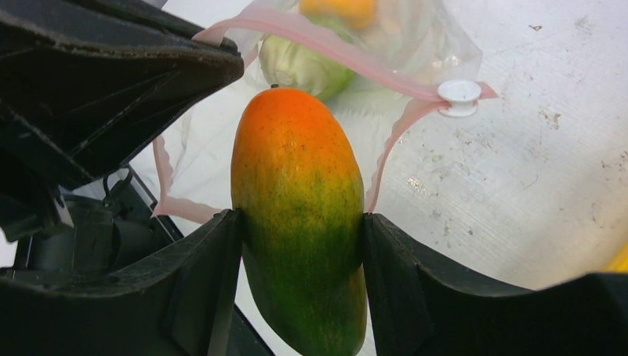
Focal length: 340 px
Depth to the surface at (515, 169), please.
Approx. 12.3 inches
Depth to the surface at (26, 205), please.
Approx. 4.3 inches
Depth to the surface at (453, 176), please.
Approx. 12.9 inches
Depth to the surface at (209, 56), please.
Approx. 5.2 inches
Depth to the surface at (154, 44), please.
Approx. 4.4 inches
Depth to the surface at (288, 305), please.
Approx. 5.2 inches
